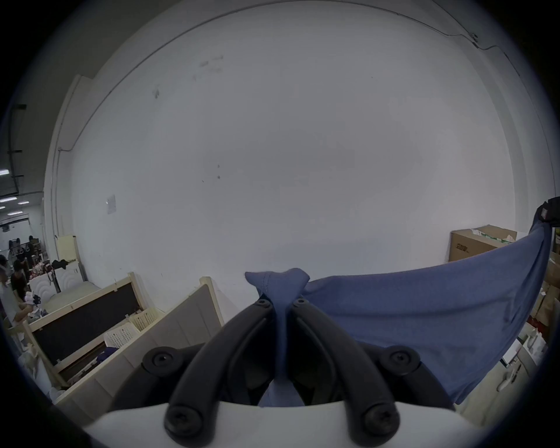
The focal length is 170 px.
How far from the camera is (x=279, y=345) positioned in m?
0.086

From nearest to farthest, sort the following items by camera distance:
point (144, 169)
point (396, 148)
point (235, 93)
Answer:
point (396, 148) < point (235, 93) < point (144, 169)

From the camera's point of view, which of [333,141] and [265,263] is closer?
[333,141]

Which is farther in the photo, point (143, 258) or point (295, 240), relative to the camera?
point (143, 258)

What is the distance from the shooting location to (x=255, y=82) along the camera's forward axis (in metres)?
0.705

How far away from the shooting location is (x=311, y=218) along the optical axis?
77.5cm

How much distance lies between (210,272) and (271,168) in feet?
2.234

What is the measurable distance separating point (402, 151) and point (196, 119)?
3.841 ft

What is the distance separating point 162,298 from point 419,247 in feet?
5.882

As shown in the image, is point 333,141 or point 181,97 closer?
point 333,141

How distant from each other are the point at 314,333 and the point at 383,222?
0.828 meters

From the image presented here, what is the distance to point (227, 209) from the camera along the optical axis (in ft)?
2.726

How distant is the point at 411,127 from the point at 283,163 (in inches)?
29.52

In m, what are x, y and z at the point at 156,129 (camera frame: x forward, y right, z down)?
(0.838, -0.884, -0.679)

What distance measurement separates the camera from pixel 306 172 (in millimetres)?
747

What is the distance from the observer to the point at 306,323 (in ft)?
0.239

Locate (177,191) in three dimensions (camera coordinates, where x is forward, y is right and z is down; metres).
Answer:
(0.866, -0.620, -0.202)

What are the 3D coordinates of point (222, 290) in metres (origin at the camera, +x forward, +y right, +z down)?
(0.906, -0.343, 0.390)

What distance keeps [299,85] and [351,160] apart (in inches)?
19.50

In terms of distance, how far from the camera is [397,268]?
0.738 m

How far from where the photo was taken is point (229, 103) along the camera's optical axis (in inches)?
29.35

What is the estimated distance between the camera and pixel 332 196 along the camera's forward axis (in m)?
0.746

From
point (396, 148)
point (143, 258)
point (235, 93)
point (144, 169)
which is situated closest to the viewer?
point (396, 148)
